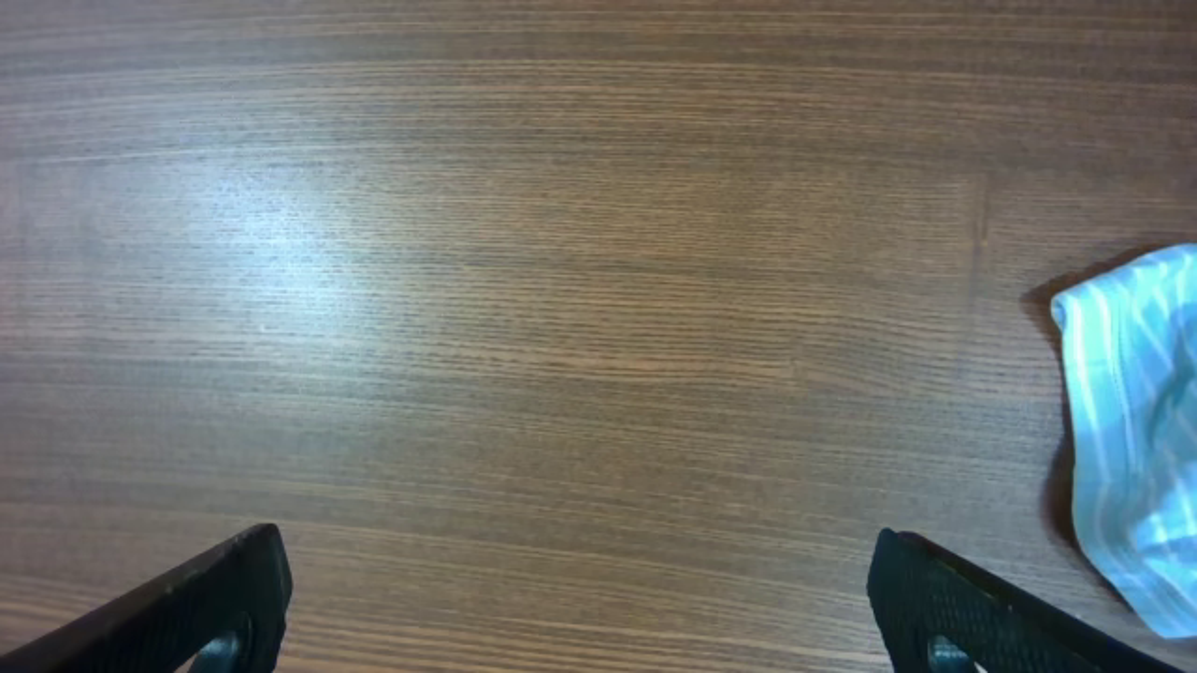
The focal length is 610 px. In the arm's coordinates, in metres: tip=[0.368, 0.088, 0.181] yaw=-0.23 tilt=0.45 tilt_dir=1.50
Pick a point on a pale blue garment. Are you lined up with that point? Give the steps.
Pale blue garment: at (1124, 316)
Going straight down, the gripper lands at: (625, 415)
Offset right in the image ≈ 0.210 m
Offset up in the image ≈ 0.046 m
Image right, in the arm's axes = (cos(yaw), sin(yaw)) = (cos(-0.23), sin(-0.23)) = (0.974, -0.228)
Image up, in the arm's axes = (-sin(yaw), cos(yaw)) = (0.228, 0.974)
Move = offset right × image right + offset up × image up = 0.210 × (0.974, -0.228) + 0.046 × (0.228, 0.974) = (0.215, -0.003) m
Target = tip + move = (0.368, 0.088) + (0.215, -0.003) = (0.583, 0.085) m
Distance to move = √(0.215² + (-0.003)²) = 0.215 m
Lined up (within 0.02 m)? 0.215 ≥ 0.02, so no
